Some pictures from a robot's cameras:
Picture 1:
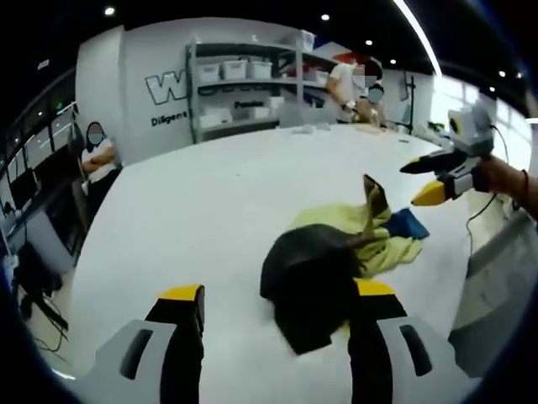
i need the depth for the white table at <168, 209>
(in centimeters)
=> 36 cm.
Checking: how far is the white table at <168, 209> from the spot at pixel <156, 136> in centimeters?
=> Approximately 231 cm.
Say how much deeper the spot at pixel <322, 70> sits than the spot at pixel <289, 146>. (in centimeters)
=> Just about 207 cm.
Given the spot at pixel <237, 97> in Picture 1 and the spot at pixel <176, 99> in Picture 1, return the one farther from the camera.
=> The farther one is the spot at pixel <237, 97> in Picture 1.
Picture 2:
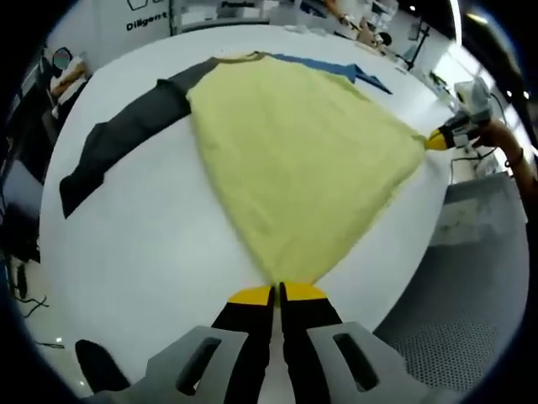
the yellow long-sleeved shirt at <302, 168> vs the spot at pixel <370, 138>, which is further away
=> The spot at pixel <370, 138> is the more distant one.
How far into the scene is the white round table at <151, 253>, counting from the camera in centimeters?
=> Maybe 12 cm.
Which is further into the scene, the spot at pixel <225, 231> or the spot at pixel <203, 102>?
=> It would be the spot at pixel <203, 102>.
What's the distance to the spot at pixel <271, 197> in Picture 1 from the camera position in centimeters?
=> Estimated at 39 cm.
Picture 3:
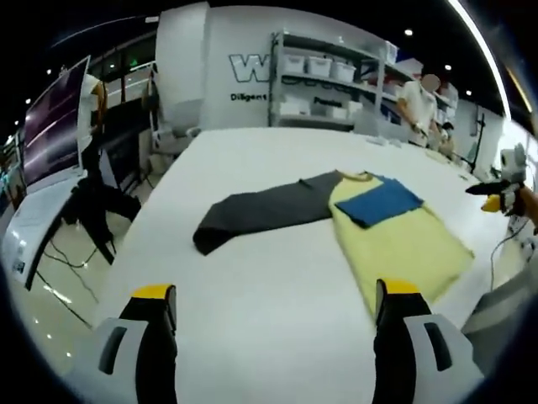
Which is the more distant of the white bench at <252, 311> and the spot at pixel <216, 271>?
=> It's the spot at pixel <216, 271>.
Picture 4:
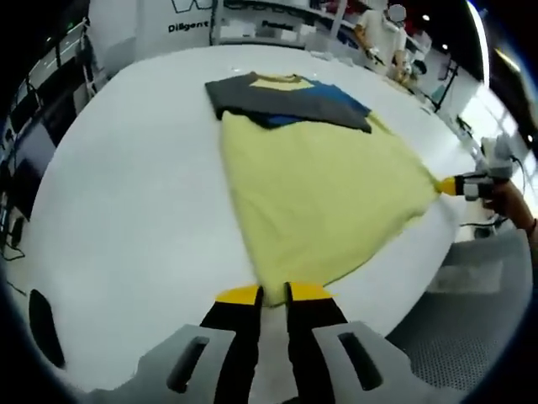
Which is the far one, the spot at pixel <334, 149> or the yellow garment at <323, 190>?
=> It's the spot at pixel <334, 149>.
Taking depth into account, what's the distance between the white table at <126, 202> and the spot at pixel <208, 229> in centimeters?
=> Straight line: 10 cm.
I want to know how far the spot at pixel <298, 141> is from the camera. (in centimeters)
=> I'd say 22 cm.
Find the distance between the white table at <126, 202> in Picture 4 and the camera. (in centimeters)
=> The white table at <126, 202> in Picture 4 sits about 14 cm away.
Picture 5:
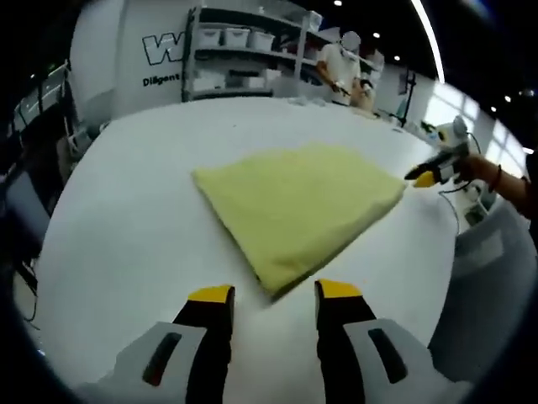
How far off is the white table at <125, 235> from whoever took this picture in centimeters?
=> Estimated at 15 cm.
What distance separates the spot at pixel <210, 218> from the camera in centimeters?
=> 20 cm or so.
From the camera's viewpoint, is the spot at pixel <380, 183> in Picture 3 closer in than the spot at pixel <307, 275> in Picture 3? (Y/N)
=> N
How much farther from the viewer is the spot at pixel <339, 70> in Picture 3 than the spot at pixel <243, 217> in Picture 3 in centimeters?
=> Estimated 140 cm.
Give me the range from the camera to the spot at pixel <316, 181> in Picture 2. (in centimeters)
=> Looks like 17 cm.
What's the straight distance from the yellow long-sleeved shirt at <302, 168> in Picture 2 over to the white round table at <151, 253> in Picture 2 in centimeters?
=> The distance is about 16 cm.
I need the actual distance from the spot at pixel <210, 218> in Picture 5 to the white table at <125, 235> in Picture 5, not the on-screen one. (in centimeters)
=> It comes to 11 cm.
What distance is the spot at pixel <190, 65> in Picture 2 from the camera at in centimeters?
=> 28 cm, roughly.
